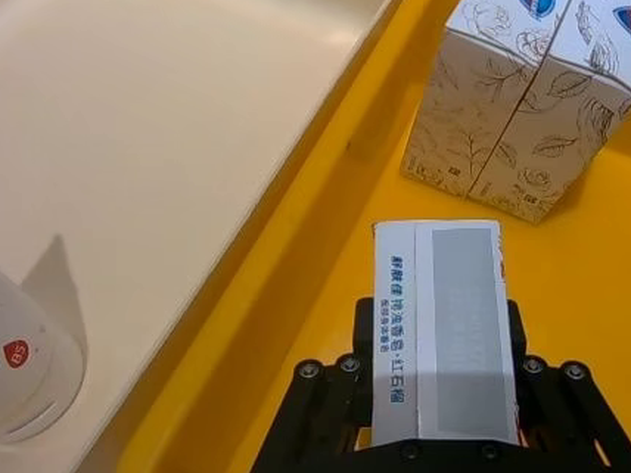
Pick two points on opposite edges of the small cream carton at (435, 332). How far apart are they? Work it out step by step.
Real size ≈ 3.4 cm
Opposite edges: (374, 333), (511, 331)
Apparent size = √((511 - 374)² + (333 - 331)²) = 137 px
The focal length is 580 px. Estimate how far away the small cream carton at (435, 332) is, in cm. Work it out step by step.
Depth = focal length · real size / apparent size = 580 · 3.4 / 137 = 14.4 cm
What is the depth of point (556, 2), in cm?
20.8
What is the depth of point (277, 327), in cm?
21.0
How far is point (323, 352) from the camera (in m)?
0.239
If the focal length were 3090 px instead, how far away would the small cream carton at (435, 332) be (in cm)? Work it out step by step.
Depth = focal length · real size / apparent size = 3090 · 3.4 / 137 = 76.7 cm
